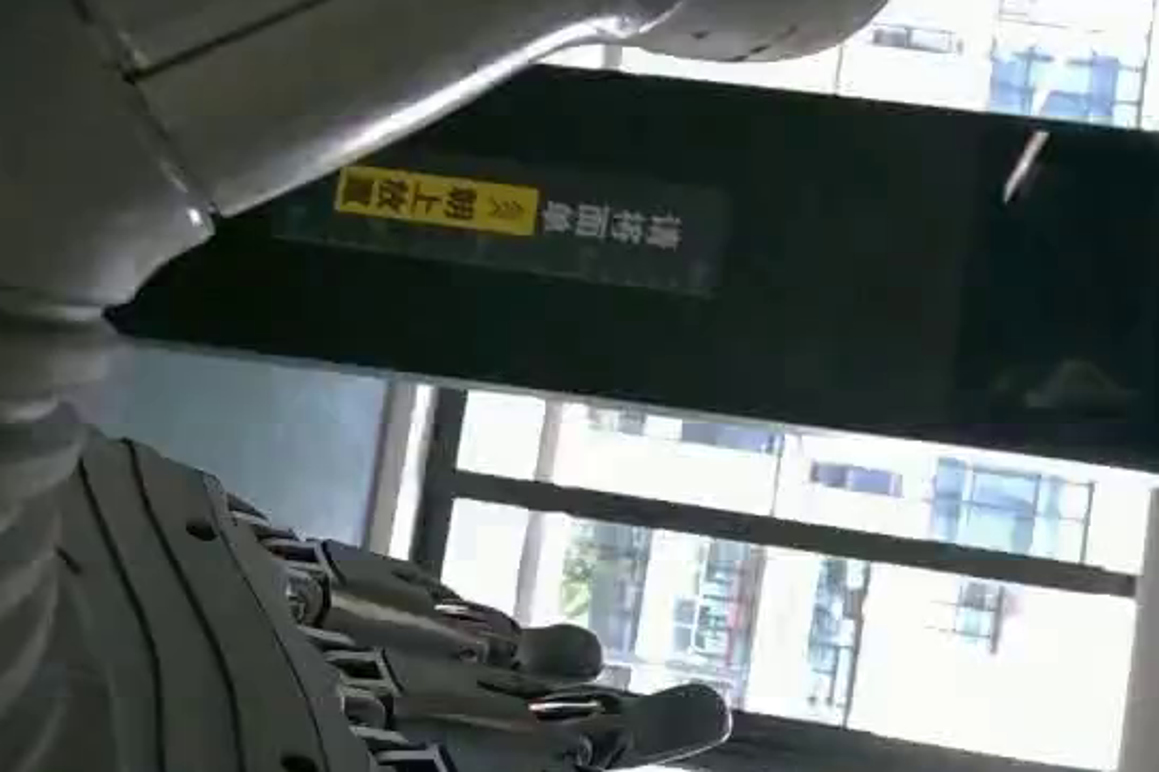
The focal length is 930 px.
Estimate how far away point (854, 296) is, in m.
0.398
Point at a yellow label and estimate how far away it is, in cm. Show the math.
Pixel: (388, 193)
Opposite edges: (339, 187), (538, 213)
Apparent span = √((538 − 339)² + (213 − 187)²) = 201 px
Physical span ≈ 9.6 cm
Depth = focal length × physical span ÷ apparent span = 930 × 9.6 ÷ 201 = 44.4 cm
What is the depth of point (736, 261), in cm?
40.3
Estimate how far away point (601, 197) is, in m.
0.411
